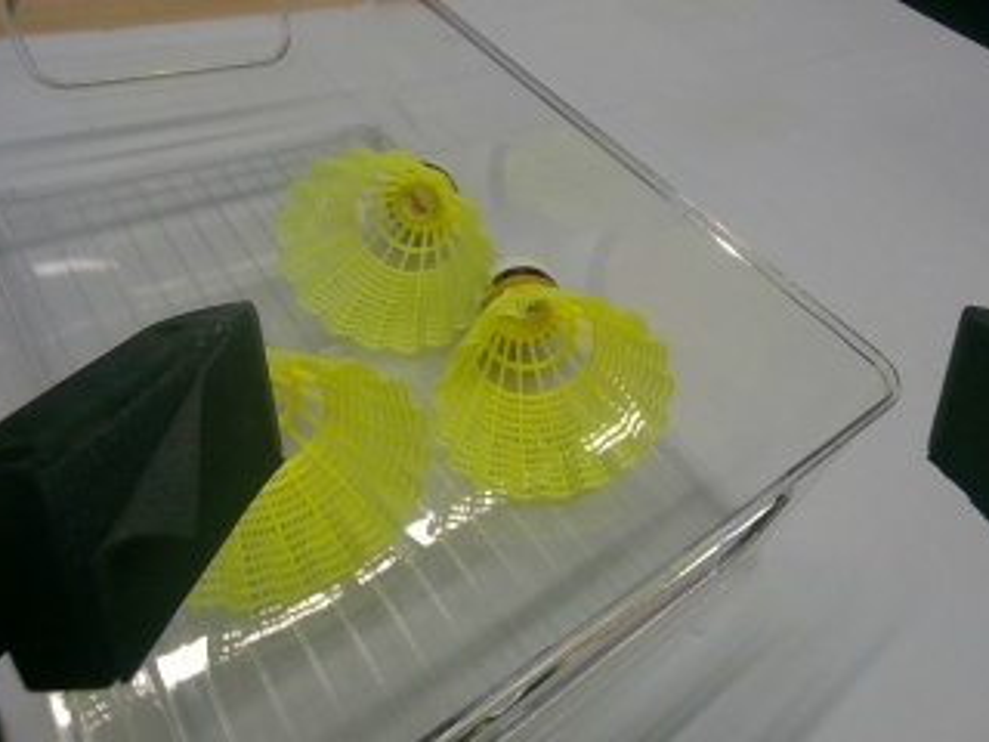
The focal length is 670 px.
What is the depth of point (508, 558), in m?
0.185
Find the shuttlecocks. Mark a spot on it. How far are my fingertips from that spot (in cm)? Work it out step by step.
Where the fingertips would meet: at (601, 342), depth ≈ 10.8 cm
Shuttlecocks: at (551, 397), depth ≈ 20.0 cm
Ahead = object depth − fingertip depth = 20.0 − 10.8 = 9.2 cm
Right of the fingertips ≈ -1.1 cm
Down from the fingertips ≈ 1.2 cm
Distance = √(ahead² + right² + down²) = √(9.2² + (-1.1)² + 1.2²) = 9.3 cm
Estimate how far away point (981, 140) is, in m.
0.441
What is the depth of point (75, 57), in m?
0.310
